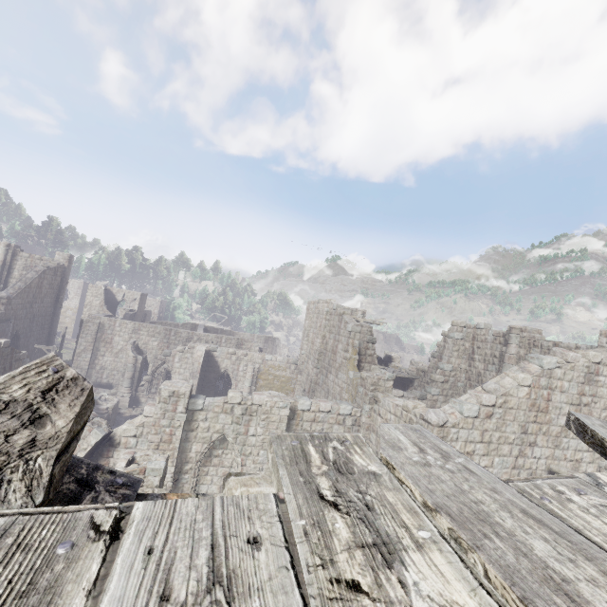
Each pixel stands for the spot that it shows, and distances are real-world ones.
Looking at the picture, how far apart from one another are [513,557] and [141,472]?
9870mm

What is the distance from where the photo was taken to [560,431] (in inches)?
504

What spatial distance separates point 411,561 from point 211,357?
28357 millimetres

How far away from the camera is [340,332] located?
71.7 ft

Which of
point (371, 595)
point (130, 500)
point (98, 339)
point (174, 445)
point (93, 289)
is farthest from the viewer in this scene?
point (93, 289)

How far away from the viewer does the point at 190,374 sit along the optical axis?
24.6 m

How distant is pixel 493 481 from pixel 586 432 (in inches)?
63.1

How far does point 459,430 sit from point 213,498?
12.7 m

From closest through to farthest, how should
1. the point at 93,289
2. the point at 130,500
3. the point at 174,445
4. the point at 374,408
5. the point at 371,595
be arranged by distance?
the point at 371,595, the point at 130,500, the point at 174,445, the point at 374,408, the point at 93,289

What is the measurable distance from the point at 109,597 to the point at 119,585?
4cm

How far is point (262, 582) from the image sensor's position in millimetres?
922

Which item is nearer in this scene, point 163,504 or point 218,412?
point 163,504

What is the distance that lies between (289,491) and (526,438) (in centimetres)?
1512

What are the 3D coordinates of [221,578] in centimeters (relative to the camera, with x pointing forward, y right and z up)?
(92, -25, -83)

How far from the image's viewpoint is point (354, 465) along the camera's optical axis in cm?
155

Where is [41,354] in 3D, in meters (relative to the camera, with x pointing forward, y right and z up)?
(32.06, -27.70, -5.36)

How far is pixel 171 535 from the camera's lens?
3.43ft

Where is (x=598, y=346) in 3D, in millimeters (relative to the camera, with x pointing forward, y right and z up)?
(14422, 14039, -2051)

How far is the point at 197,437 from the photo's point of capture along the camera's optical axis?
547 inches

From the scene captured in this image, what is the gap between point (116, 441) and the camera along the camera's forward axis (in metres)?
13.1

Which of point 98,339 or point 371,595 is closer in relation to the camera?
point 371,595

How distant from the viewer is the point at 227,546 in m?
1.03

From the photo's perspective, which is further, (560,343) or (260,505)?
(560,343)
